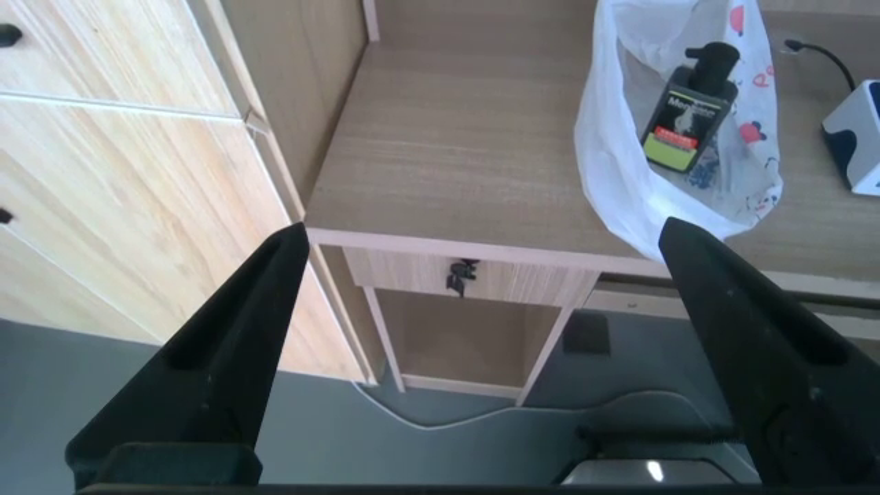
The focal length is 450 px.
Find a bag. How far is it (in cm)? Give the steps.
Location: (722, 197)
Edge pixels: (575, 130), (776, 130)
Apparent size = 776 − 575 = 201 px
Real size ≈ 20.1 cm
Distance = focal length × real size / apparent size = 450 × 20.1 / 201 = 45.0 cm
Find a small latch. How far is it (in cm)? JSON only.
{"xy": [462, 270], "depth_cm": 49.7}
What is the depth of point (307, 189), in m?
0.522
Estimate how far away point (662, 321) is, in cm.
118.4
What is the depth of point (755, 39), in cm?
48.0
